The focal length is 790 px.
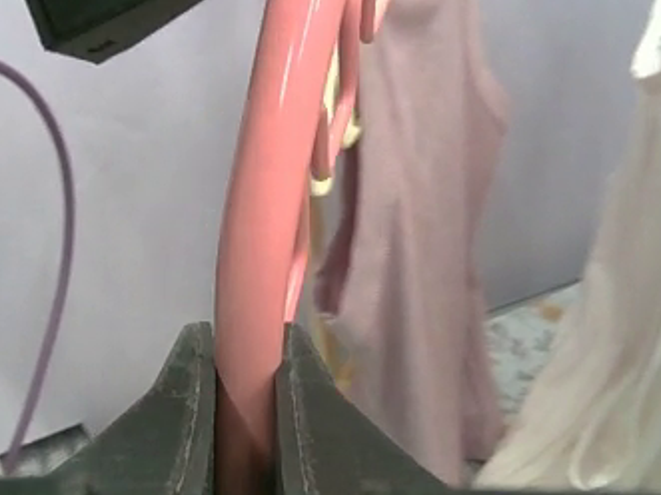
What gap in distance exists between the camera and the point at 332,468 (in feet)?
0.270

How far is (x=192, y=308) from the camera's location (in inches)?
30.81

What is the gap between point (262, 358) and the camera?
11.2cm

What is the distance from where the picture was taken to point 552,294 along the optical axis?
36.08 inches

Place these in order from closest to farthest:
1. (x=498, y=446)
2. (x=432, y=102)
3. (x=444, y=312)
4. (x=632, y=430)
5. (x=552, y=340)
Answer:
(x=632, y=430) → (x=432, y=102) → (x=444, y=312) → (x=498, y=446) → (x=552, y=340)

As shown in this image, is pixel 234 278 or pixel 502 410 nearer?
pixel 234 278

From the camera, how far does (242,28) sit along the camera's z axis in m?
0.659

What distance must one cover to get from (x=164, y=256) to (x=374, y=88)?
1.222ft

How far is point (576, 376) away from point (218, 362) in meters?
0.597

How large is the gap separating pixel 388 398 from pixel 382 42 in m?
0.229

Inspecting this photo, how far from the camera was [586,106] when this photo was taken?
857 mm

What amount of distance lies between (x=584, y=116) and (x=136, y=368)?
541 millimetres

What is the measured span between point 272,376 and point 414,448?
447 mm

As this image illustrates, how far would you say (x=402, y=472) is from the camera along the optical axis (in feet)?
0.270

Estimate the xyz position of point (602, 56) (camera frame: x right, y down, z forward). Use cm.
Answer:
(27.7, -19.6, 83.1)

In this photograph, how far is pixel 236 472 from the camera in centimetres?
11.3

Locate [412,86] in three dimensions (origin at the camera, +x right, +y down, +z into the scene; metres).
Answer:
(0.049, -0.098, 0.487)

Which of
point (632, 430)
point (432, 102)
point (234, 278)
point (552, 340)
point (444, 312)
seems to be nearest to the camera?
point (234, 278)

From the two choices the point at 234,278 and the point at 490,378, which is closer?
the point at 234,278

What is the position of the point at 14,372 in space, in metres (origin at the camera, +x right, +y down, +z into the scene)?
(-0.306, 0.121, 0.736)

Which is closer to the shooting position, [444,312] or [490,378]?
[444,312]

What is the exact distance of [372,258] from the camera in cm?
45.1

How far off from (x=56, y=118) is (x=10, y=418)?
320 mm
